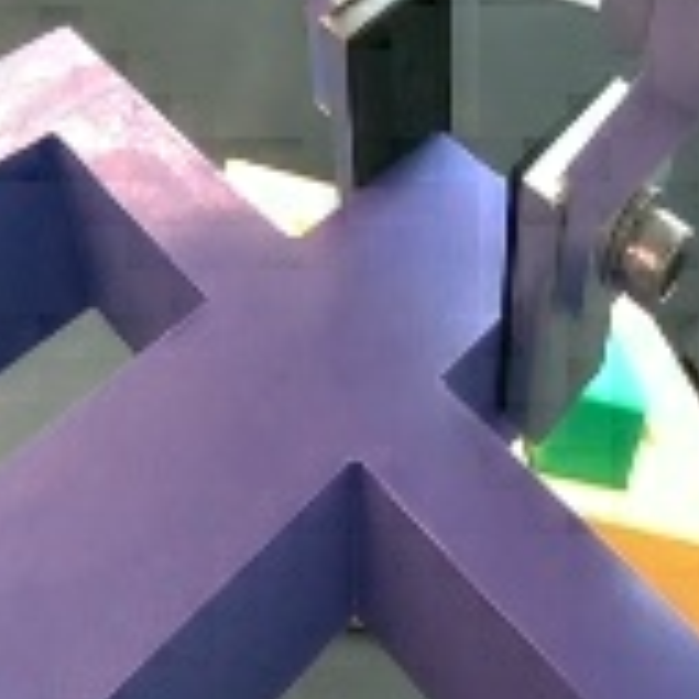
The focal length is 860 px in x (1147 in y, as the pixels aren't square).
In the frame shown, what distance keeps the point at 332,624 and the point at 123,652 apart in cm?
3.7

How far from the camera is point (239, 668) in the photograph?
0.375ft

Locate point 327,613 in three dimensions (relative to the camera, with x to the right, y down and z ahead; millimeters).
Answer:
(-3, 30, 126)

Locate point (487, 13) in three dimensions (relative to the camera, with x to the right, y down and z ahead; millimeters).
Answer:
(88, -158, 561)

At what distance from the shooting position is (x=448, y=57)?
0.15m

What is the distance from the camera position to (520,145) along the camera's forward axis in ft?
1.88

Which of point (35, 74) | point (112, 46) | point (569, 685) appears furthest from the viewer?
point (112, 46)

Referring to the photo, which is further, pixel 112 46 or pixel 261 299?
pixel 112 46

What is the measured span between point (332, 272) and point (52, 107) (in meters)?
0.06

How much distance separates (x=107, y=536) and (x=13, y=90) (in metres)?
0.08

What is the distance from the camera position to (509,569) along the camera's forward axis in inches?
4.18

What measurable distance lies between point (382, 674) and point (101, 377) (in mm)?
186

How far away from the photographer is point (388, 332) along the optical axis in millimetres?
129

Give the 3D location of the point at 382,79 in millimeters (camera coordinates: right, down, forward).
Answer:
(6, -32, 142)

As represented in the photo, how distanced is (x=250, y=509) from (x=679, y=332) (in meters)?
0.54

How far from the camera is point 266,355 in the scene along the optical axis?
126 millimetres

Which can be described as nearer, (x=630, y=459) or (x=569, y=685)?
(x=569, y=685)

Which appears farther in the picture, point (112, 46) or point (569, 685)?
point (112, 46)

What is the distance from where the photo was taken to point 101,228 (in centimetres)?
15.4

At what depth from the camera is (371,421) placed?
0.391 feet

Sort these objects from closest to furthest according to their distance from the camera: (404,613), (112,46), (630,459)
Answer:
1. (404,613)
2. (630,459)
3. (112,46)

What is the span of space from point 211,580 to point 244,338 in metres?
0.03

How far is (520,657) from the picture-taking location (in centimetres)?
10.3
